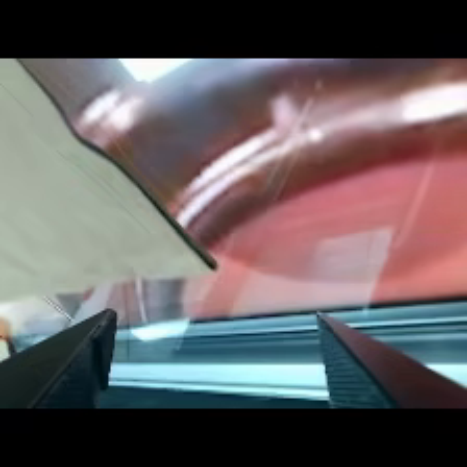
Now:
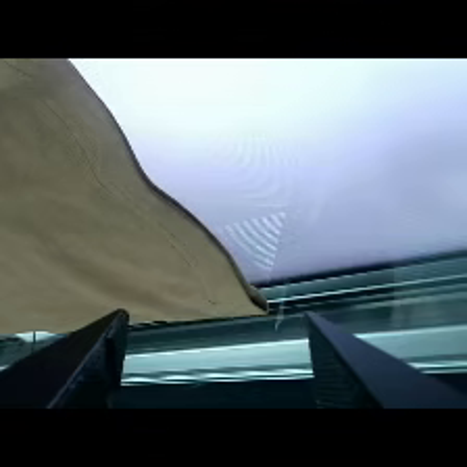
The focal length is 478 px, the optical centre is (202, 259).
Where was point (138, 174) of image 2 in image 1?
moved
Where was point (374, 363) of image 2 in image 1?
on the gripper
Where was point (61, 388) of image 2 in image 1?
on the gripper
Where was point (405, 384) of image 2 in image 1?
on the gripper
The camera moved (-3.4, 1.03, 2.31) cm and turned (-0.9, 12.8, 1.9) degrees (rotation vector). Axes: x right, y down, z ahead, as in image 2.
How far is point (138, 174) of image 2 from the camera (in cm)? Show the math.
Same point in image 1: it moved, so can't triangulate
Depth ~ 21.7 cm
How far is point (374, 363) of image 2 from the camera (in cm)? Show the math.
Same point in image 1: it moves with the camera, so can't triangulate
Depth ~ 12.2 cm
